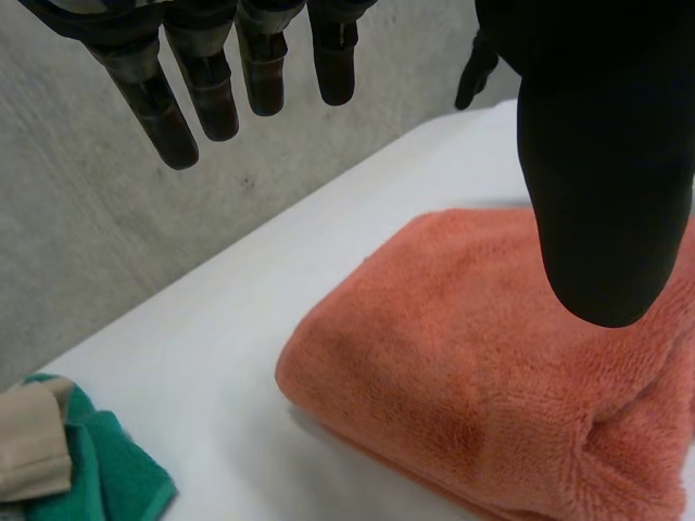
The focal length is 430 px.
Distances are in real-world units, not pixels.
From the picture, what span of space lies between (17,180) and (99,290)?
0.553ft

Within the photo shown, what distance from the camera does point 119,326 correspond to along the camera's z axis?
1.901ft

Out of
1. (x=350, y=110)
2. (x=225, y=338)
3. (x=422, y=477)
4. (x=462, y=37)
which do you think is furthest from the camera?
(x=462, y=37)

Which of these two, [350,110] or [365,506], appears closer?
[365,506]

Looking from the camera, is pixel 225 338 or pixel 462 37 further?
pixel 462 37

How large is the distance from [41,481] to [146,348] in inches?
9.33

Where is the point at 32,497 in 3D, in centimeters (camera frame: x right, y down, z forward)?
(-17.8, 13.1, 23.7)

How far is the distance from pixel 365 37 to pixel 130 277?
0.594m

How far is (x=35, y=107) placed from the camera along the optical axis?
52.5 centimetres

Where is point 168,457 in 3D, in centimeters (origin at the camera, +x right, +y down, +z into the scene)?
(-12.6, 13.5, 29.6)

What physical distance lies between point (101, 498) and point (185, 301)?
327 mm

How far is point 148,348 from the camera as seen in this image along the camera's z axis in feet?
1.532

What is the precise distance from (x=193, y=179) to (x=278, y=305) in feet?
1.067

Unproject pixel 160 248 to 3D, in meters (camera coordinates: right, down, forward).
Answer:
(-0.281, -0.024, 0.635)

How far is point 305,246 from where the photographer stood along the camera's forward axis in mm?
540

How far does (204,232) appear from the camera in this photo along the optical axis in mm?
671

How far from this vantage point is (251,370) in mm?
347

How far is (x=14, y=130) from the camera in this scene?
1.694ft

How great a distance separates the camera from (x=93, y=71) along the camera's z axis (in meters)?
0.555

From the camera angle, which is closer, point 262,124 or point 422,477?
point 422,477

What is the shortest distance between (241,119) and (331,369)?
0.549m

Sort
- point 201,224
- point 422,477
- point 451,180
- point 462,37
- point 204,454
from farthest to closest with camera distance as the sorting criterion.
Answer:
point 462,37, point 201,224, point 451,180, point 204,454, point 422,477

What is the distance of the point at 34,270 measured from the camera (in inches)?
21.54
